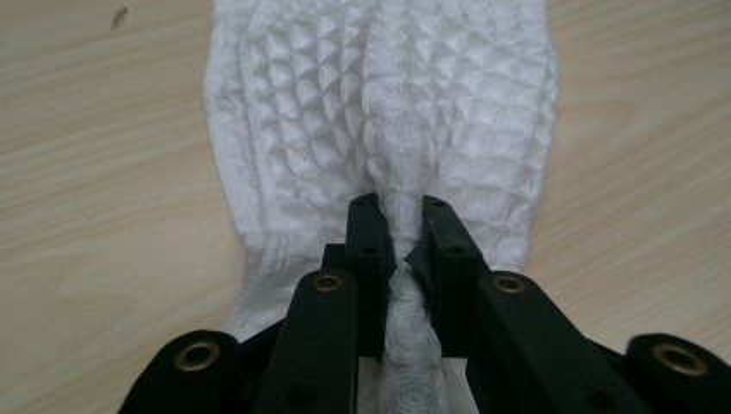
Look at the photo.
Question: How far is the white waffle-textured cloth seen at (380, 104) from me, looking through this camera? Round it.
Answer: The white waffle-textured cloth seen at (380, 104) sits about 0.12 metres away.

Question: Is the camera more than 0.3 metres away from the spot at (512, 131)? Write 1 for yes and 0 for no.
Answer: 0

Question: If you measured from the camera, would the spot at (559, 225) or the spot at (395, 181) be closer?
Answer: Looks like the spot at (395, 181).

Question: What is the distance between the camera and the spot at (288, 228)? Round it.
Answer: Roughly 0.11 metres from the viewpoint.

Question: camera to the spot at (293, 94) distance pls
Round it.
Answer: The camera is 0.14 metres from the spot at (293, 94).

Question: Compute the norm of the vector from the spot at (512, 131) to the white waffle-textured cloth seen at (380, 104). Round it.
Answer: My estimate is 0.05 metres.

